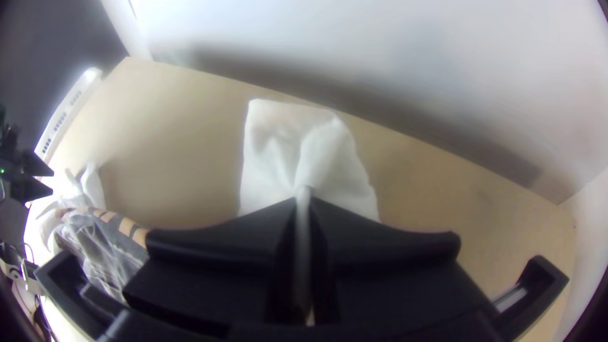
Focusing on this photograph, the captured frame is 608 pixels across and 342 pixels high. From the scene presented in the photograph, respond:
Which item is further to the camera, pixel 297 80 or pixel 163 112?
pixel 297 80

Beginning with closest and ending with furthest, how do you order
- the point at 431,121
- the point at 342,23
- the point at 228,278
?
1. the point at 228,278
2. the point at 342,23
3. the point at 431,121

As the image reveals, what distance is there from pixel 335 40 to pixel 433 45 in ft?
0.61

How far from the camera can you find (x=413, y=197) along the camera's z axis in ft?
0.67

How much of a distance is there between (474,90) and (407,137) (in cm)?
22.1

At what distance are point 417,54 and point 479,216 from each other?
282 millimetres

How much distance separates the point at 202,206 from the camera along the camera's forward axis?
215mm

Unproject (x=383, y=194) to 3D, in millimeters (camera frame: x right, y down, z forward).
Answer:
(80, 51, 208)

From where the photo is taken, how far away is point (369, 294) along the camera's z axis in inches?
1.34

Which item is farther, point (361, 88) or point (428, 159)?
point (361, 88)

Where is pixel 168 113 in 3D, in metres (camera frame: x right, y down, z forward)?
(-0.218, -0.051, 0.298)

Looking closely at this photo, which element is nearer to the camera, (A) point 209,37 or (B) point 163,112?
(B) point 163,112

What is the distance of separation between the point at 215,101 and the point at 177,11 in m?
0.52

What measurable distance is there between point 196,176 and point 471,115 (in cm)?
48.9

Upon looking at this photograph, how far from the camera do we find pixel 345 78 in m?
0.45

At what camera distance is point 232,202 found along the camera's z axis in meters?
0.22

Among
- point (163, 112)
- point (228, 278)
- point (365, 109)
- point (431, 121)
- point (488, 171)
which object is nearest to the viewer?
point (228, 278)

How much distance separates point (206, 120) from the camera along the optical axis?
0.28m

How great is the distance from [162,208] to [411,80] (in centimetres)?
45.5

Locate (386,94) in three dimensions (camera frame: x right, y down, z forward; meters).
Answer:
(0.173, -0.107, 0.429)

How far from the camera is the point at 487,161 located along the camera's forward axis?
0.38 m

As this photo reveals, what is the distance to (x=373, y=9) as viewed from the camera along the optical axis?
0.30m

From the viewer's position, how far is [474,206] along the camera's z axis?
185 mm
